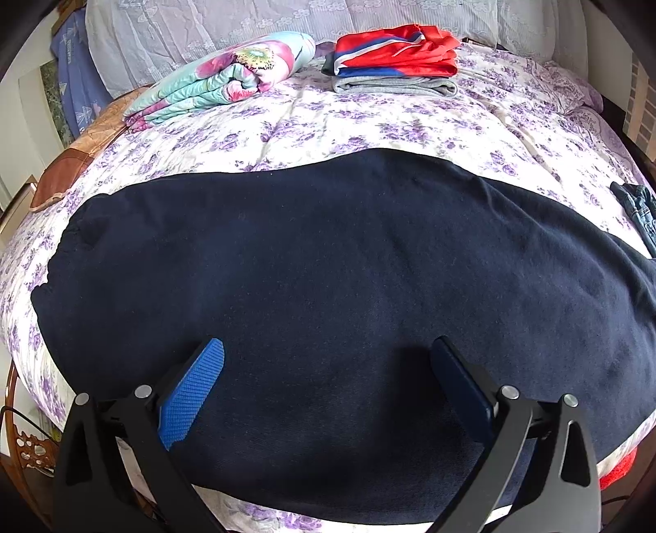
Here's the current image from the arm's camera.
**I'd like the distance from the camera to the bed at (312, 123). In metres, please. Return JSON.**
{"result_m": 0.287}

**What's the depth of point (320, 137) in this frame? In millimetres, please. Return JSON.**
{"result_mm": 259}

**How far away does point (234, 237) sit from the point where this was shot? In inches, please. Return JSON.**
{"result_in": 5.9}

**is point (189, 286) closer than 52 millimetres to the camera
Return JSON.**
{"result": false}

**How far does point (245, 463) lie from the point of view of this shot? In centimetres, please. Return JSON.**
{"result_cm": 7.9}

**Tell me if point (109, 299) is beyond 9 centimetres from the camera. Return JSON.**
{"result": true}

